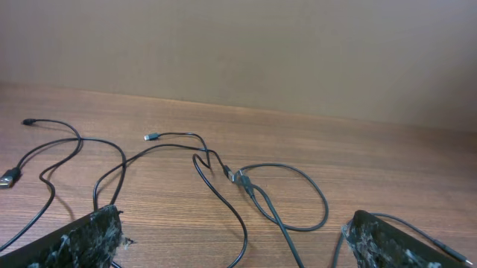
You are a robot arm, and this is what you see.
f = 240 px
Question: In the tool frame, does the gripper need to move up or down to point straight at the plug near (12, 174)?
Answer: down

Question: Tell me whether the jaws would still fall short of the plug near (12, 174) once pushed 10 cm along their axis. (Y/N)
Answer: Y

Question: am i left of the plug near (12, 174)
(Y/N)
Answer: N

